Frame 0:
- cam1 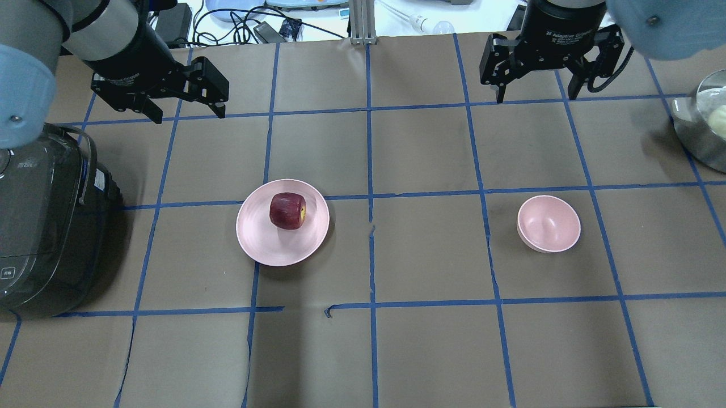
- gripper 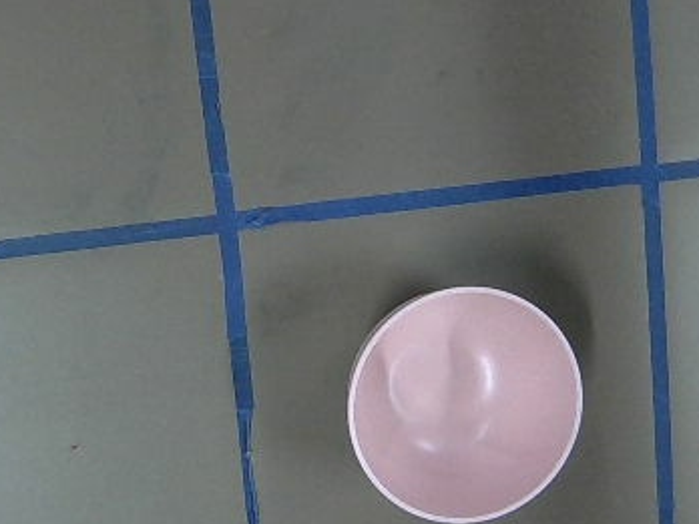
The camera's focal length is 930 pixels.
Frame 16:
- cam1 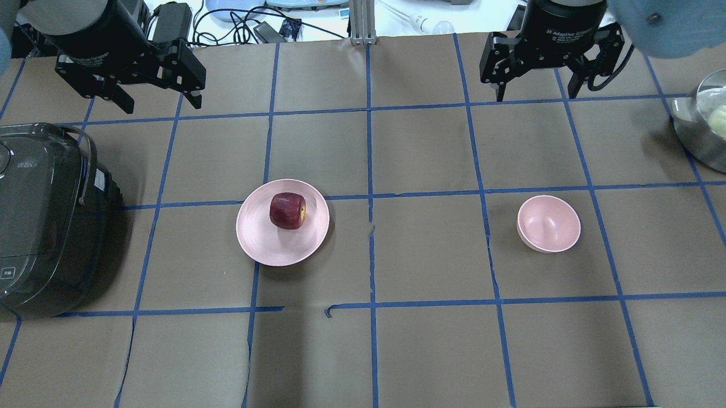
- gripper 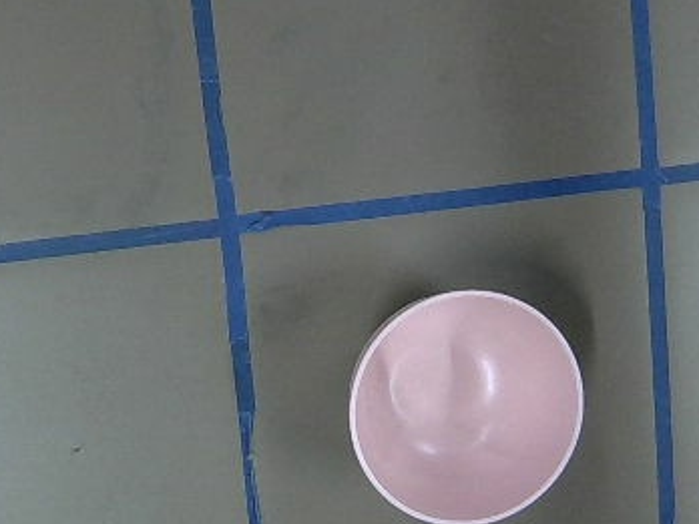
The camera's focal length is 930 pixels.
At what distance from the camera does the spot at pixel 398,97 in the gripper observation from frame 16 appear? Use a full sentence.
From the lens, the spot at pixel 398,97 in the gripper observation from frame 16 is about 0.498 meters away.
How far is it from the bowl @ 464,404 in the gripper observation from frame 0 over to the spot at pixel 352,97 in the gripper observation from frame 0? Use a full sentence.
The Euclidean distance from the bowl @ 464,404 in the gripper observation from frame 0 to the spot at pixel 352,97 in the gripper observation from frame 0 measures 0.178 meters.
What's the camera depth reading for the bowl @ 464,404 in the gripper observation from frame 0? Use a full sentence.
The bowl @ 464,404 in the gripper observation from frame 0 appears at a camera distance of 0.520 meters.
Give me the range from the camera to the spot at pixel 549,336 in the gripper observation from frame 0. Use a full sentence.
The camera's distance to the spot at pixel 549,336 in the gripper observation from frame 0 comes out to 0.478 meters.
